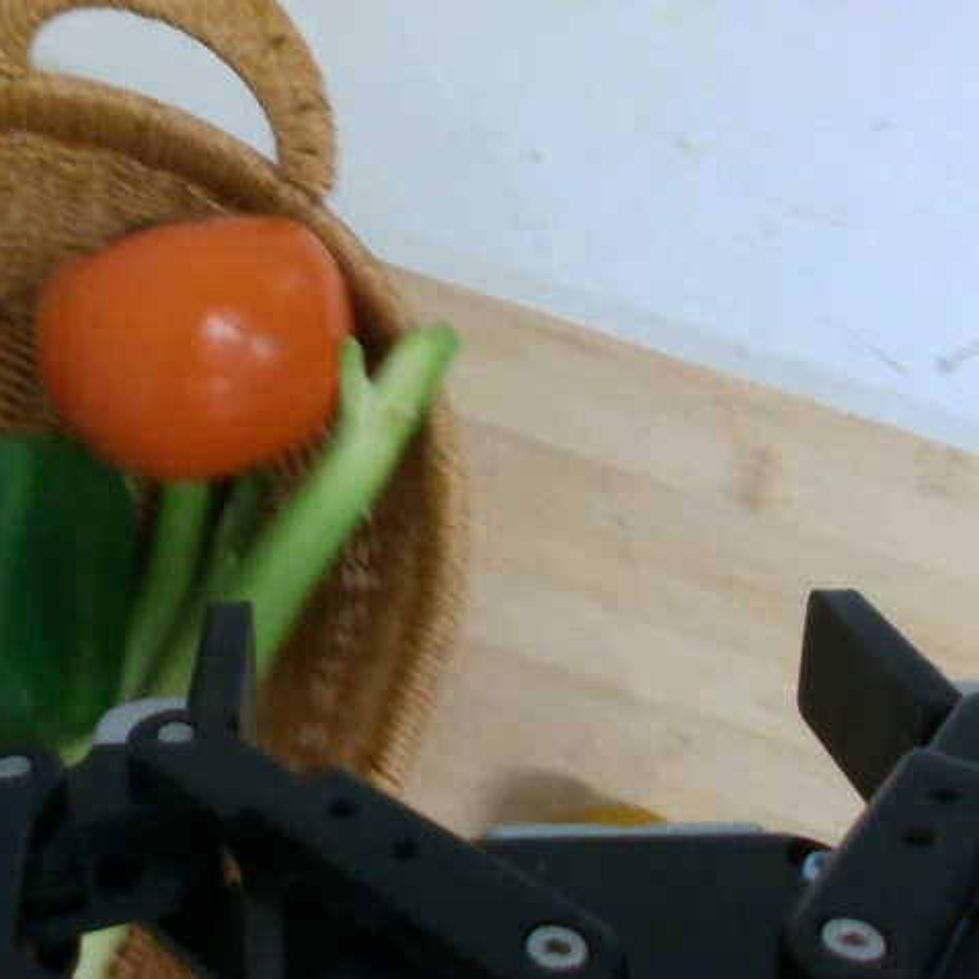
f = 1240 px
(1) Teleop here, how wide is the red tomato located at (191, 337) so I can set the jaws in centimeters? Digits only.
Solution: 8.2
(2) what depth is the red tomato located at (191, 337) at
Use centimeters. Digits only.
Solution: 30.3
